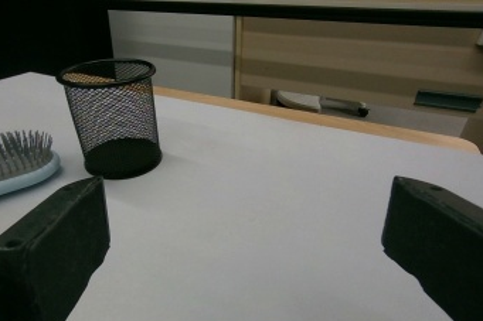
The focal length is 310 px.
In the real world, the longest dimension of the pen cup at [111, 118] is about 127 millimeters.
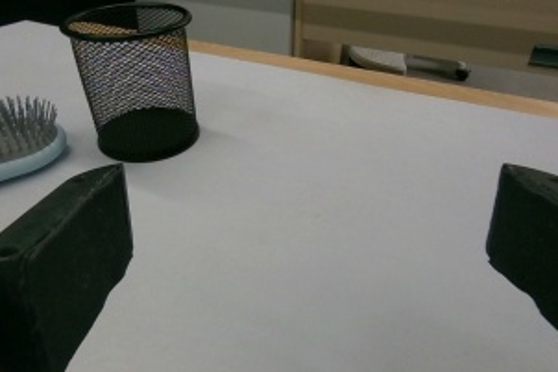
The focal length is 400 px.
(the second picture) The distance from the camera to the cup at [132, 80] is 269 millimeters.
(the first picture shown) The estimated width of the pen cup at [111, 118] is 73 millimeters.
